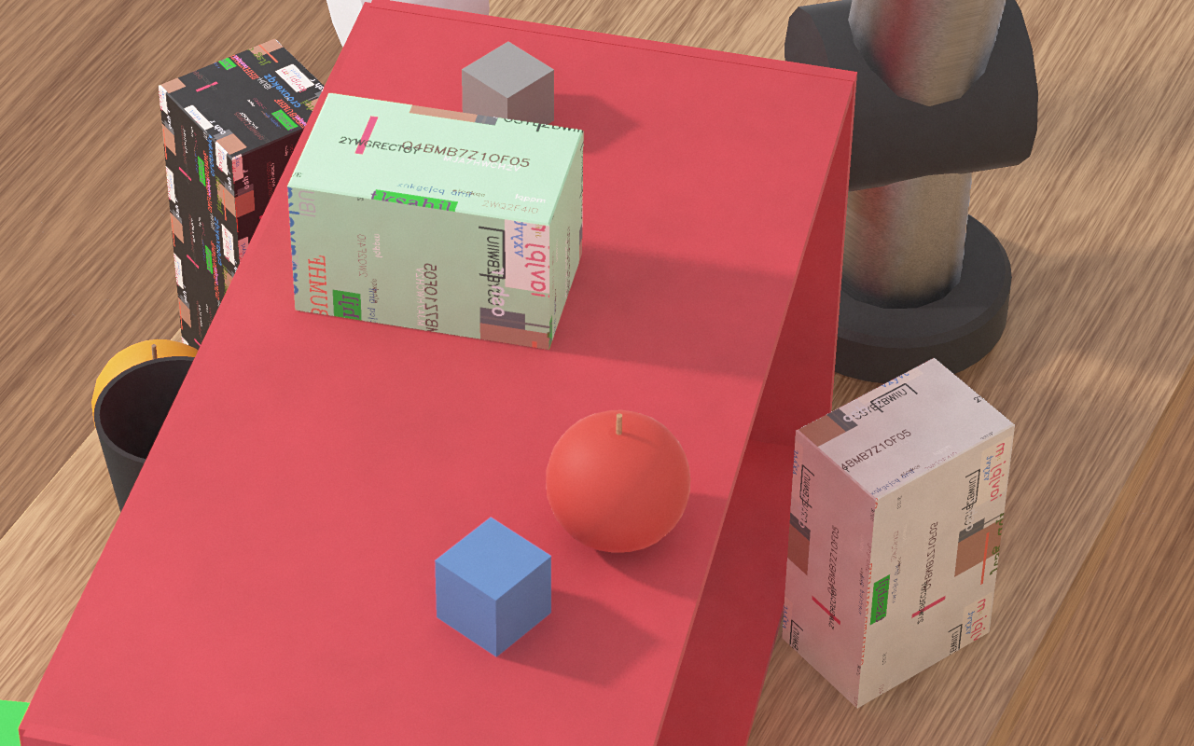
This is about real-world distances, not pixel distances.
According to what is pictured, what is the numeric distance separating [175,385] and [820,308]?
34.1cm

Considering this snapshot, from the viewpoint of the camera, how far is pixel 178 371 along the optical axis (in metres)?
1.87

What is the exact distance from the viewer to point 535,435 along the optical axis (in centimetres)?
159.2

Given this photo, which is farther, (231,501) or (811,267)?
(811,267)

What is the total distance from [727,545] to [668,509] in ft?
1.29

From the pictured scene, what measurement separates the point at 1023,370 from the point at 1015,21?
216 millimetres

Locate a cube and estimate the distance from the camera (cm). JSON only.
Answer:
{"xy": [509, 87], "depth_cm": 172.4}

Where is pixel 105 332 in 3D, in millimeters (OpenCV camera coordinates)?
(-441, -36, 3218)

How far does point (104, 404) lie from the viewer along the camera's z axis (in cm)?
184.6

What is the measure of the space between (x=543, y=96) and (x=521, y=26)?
8.3 centimetres

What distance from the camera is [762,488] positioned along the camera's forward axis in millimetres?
1935

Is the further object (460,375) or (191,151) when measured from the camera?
(191,151)

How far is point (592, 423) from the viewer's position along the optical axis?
1.52 meters

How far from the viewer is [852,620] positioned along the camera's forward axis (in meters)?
1.79

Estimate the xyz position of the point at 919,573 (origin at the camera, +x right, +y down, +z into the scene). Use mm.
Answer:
(161, 101, 1790)

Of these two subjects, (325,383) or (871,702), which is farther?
(871,702)

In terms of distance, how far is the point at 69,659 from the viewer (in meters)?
1.49

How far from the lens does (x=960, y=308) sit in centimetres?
200.3
